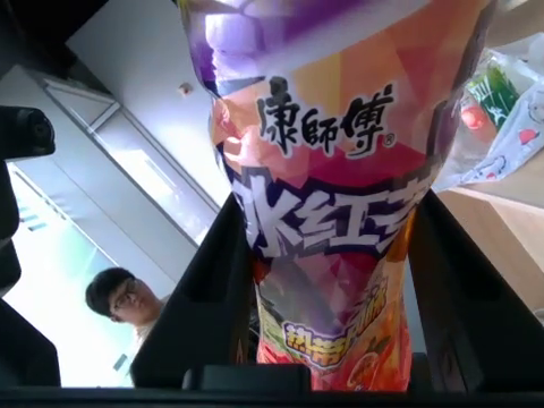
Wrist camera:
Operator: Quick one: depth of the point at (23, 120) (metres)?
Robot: Roughly 0.246 metres.
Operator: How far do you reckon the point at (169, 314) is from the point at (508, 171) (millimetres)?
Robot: Roughly 635 millimetres in a straight line.
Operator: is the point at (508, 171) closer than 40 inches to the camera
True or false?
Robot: True
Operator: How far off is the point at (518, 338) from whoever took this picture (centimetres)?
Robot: Somewhere near 6.6 centimetres.
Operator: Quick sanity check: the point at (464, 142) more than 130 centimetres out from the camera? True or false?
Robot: False
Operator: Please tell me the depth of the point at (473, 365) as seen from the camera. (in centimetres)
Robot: Somewhere near 6.5 centimetres.
